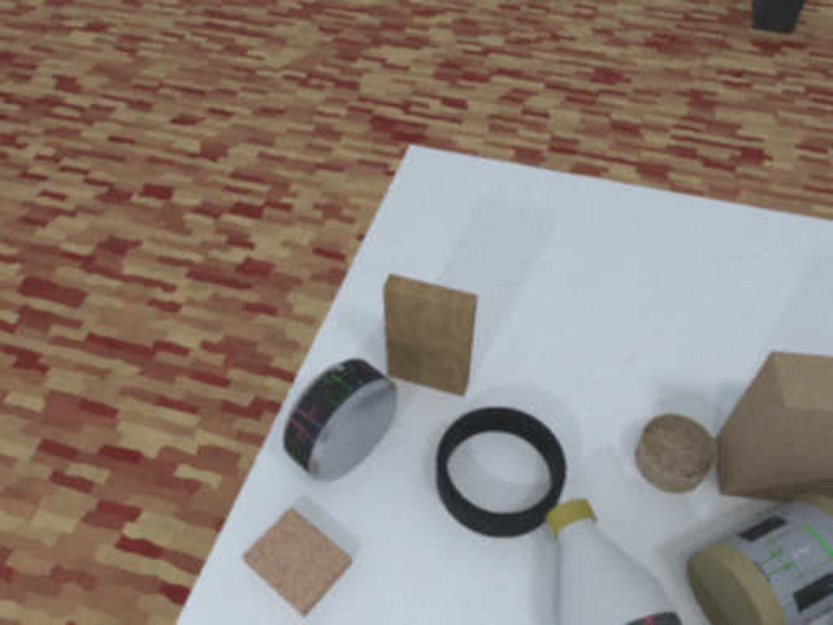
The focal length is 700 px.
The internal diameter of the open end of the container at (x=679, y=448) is 5.1 cm.
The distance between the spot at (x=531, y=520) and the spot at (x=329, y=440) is 14.4 cm.
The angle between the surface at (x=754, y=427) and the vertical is 0°.
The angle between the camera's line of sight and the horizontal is 50°.
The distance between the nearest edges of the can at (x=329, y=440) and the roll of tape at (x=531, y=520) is 3.8 cm.
